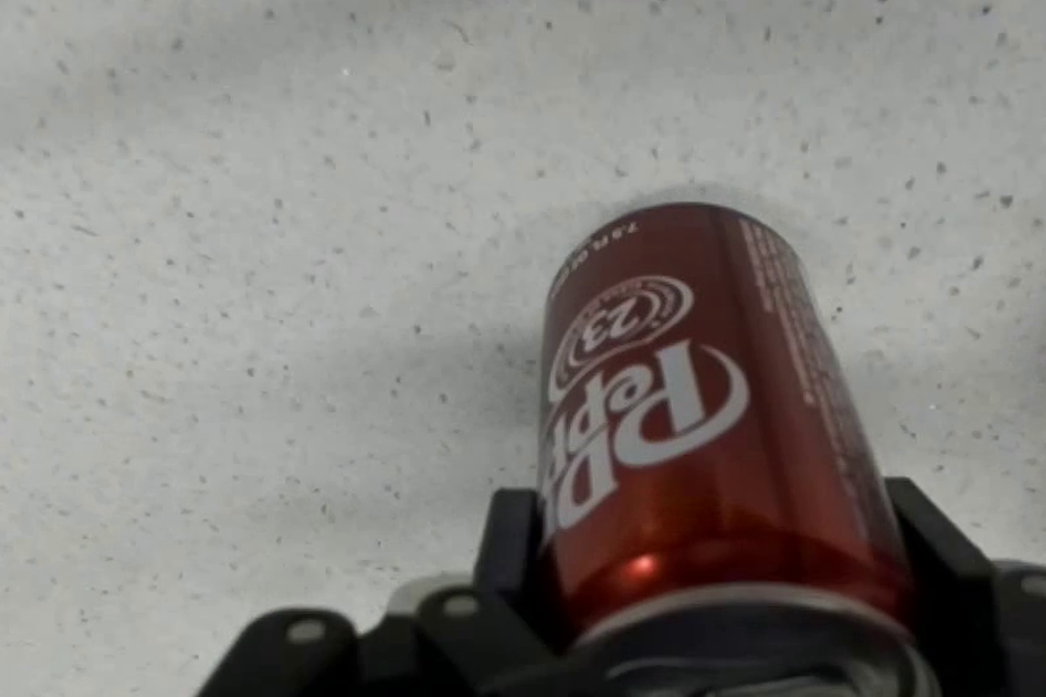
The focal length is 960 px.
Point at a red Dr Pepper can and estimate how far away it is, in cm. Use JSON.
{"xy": [722, 564], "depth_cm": 12.4}
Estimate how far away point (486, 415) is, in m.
0.26
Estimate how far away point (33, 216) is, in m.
0.24
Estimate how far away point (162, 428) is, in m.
0.28
